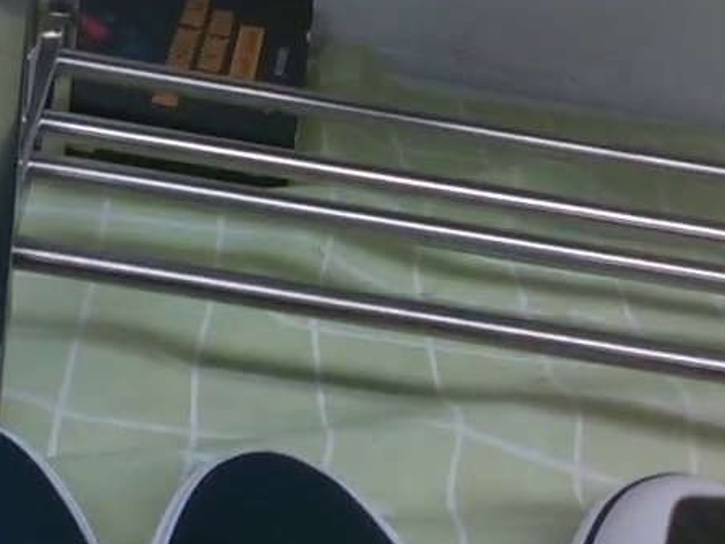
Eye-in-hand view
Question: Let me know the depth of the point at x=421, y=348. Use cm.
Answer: Roughly 59.0 cm

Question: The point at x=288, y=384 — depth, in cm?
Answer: Roughly 54.8 cm

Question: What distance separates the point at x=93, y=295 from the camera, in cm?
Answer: Roughly 56.6 cm

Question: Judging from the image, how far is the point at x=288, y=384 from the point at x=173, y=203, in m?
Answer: Roughly 0.103 m

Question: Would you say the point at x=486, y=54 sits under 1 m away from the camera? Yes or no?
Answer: Yes

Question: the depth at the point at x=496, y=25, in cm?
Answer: Roughly 80.7 cm

